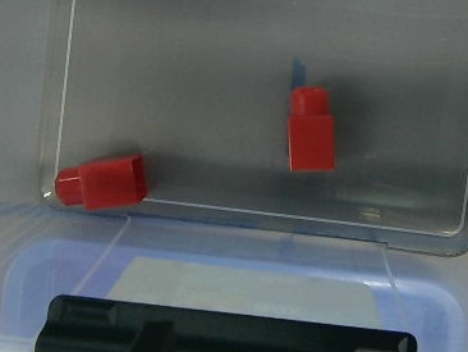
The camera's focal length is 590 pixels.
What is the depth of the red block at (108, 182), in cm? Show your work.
Physical span ≈ 5.7 cm
Endpoints: (57, 190), (145, 178)
Apparent span = sqrt((145 - 57)^2 + (190 - 178)^2) = 89 px
Distance = focal length * physical span / apparent span = 590 * 5.7 / 89 = 37.8 cm
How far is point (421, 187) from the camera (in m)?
0.423
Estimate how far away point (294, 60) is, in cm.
41.4
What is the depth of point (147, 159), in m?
0.411
